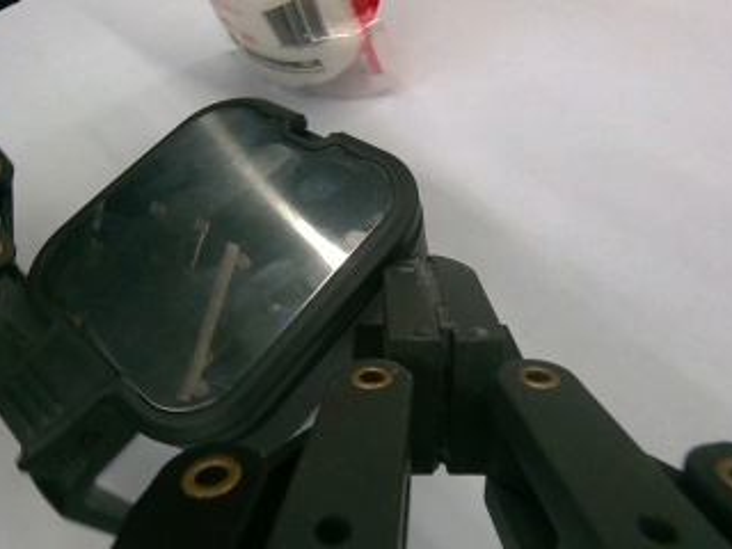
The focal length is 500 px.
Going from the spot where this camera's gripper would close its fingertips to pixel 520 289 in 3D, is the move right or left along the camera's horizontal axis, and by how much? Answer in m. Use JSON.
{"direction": "right", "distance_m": 0.044}

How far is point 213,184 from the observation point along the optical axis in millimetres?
118

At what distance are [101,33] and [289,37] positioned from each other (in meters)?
0.206

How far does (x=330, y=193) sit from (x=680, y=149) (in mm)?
166

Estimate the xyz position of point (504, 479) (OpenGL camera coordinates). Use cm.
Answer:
(2.0, -2.9, -7.0)

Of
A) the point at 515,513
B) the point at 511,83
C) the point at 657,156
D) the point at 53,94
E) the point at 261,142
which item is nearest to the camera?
the point at 515,513

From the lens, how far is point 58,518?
0.176 meters

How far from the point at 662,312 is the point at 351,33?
17.5 centimetres

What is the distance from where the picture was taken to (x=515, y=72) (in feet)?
0.803

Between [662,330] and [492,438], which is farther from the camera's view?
[662,330]

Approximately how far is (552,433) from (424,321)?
28 mm

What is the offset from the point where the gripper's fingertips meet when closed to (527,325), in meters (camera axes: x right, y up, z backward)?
(0.044, -0.012, -0.062)

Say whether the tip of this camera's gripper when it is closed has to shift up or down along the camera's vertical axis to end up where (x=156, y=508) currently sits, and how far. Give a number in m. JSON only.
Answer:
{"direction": "down", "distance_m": 0.017}

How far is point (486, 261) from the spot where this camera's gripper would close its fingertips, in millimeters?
86

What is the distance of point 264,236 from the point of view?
0.364 ft

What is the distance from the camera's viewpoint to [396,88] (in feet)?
0.842

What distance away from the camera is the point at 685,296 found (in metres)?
0.167

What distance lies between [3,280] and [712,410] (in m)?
0.196

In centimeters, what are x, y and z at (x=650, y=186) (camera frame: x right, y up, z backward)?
(11.4, 3.5, -19.3)

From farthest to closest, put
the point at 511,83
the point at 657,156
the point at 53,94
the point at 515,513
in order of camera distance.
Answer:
the point at 53,94 > the point at 511,83 > the point at 657,156 > the point at 515,513

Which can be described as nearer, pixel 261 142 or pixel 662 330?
pixel 261 142

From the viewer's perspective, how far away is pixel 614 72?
231mm

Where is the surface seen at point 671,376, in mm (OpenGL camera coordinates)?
(98, -33, -154)

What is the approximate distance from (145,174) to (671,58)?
237 millimetres

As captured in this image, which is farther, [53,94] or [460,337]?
[53,94]

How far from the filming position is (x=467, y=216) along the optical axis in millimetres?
205

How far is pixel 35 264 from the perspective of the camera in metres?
0.115
